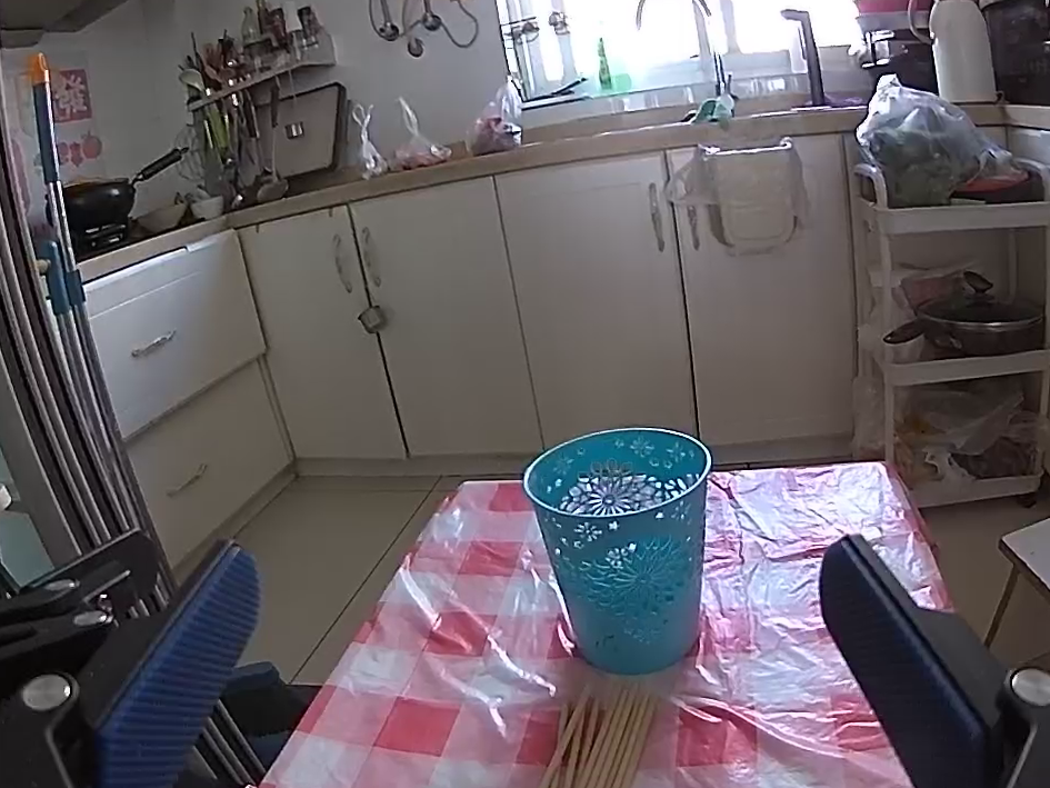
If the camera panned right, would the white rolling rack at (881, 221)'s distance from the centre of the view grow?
no
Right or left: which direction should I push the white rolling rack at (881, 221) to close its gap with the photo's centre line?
left
